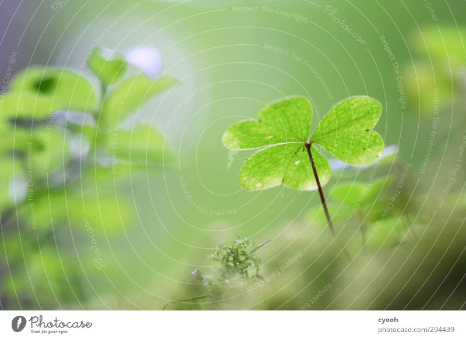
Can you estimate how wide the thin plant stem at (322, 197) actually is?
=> 0.1 cm.
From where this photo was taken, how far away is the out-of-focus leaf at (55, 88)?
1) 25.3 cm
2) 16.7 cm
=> 2
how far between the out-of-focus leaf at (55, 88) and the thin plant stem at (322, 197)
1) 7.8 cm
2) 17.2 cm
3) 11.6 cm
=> 1
